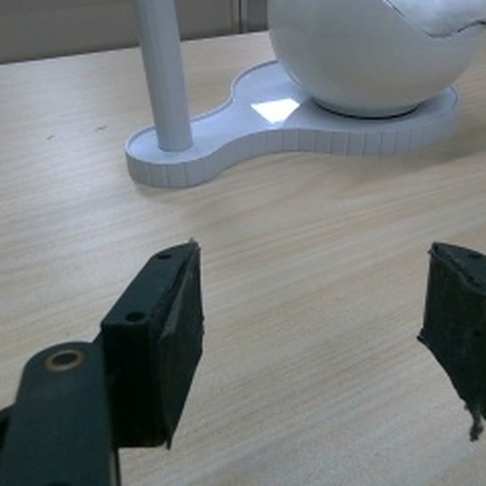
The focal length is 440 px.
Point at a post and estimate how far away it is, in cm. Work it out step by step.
Location: (163, 69)
Opposite edges: (147, 77), (183, 72)
Size in the image = √((183 − 147)² + (77 − 72)²) = 36 px
Actual size ≈ 1.8 cm
Depth = focal length × actual size / size in the image = 440 × 1.8 / 36 = 22.0 cm
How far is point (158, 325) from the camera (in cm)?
7.2
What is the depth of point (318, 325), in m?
0.162
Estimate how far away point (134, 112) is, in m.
0.324
